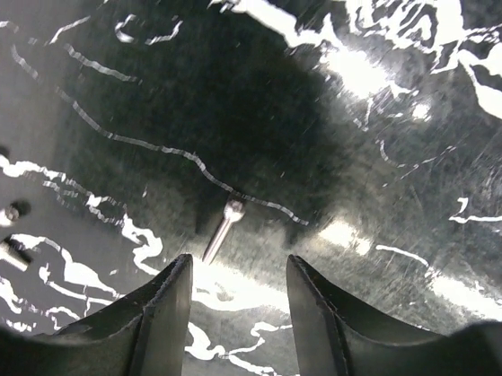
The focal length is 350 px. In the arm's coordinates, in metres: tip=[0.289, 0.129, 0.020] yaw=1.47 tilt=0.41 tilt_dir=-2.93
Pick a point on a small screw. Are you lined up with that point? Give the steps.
Small screw: at (1, 251)
Going straight down, the gripper lands at: (243, 247)
Offset right in the picture ≈ -0.117 m
Offset up in the picture ≈ -0.005 m
Picture right, in the arm's axes = (cos(yaw), sin(yaw)) = (cos(1.47), sin(1.47)) = (0.101, 0.995)
Picture up, in the arm's axes = (-sin(yaw), cos(yaw)) = (-0.995, 0.101)
Move = offset right × picture right + offset up × picture up = -0.117 × (0.101, 0.995) + (-0.005) × (-0.995, 0.101) = (-0.007, -0.117) m
Target = tip + move = (0.289, 0.129) + (-0.007, -0.117) = (0.282, 0.012) m
Length of the move = √((-0.007)² + (-0.117)²) = 0.117 m
Lined up (within 0.02 m)? 0.117 ≥ 0.02, so no
